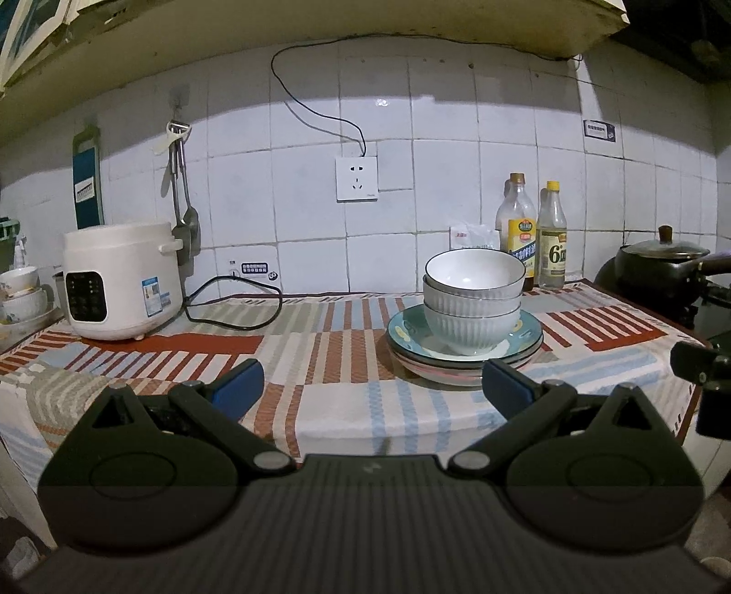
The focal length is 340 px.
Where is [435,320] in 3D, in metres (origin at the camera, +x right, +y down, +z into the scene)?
(0.074, 0.043, 0.373)

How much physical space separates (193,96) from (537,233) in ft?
2.82

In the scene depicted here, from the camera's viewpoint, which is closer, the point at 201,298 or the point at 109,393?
the point at 109,393

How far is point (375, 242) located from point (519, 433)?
67.3cm

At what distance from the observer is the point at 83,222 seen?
0.65 metres

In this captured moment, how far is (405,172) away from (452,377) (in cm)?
48.7

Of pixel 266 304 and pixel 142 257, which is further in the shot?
pixel 266 304

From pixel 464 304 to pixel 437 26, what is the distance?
1.968 ft

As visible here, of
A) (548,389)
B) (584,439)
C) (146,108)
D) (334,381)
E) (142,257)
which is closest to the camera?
(584,439)

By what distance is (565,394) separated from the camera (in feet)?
0.28

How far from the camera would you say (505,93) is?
654 millimetres

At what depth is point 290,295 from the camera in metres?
0.75

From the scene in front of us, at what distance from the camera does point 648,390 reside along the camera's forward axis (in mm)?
332

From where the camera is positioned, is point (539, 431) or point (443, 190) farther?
point (443, 190)

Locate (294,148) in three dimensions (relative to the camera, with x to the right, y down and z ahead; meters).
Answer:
(-0.156, -0.282, 0.672)

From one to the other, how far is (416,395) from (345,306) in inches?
13.06

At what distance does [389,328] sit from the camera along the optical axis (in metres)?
0.43

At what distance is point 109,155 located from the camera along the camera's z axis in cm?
63.6

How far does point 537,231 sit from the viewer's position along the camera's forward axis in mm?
714

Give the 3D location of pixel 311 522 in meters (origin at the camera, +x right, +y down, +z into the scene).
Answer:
(-0.009, 0.038, 0.044)

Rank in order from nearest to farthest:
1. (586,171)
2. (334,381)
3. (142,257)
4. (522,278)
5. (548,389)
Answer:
(548,389) → (522,278) → (334,381) → (142,257) → (586,171)

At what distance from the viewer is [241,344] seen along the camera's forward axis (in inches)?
20.12

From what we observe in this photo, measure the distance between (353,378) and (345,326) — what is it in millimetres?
168
